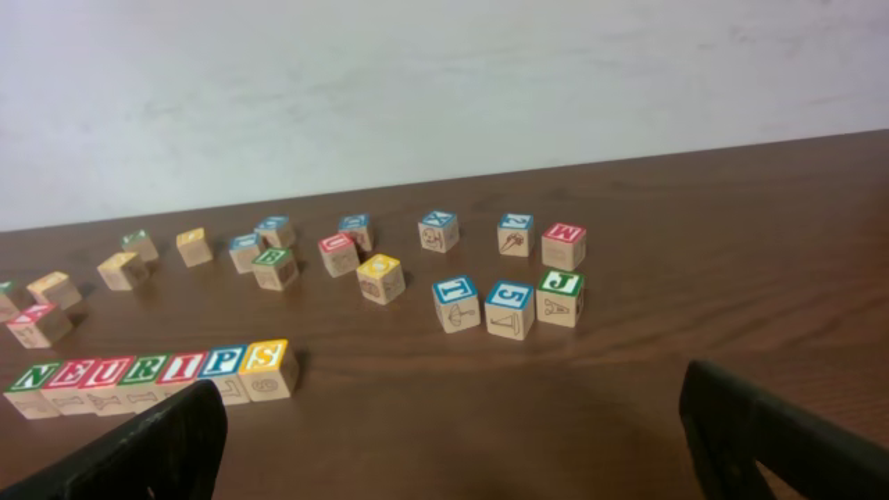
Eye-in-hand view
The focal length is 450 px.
Input: Suppose wrapping paper unrolled sideways across the frame reached the green block seen at 560,282 first and the yellow-faced cube seen at 381,277 second. Which edge, right or left, did it start at?
1) left
2) right
Output: 2
Input: From the camera's view, is the claim 'the green block seen at 560,282 is not right of the yellow-faced cube seen at 381,277' mistaken?
1) no
2) yes
Output: 2
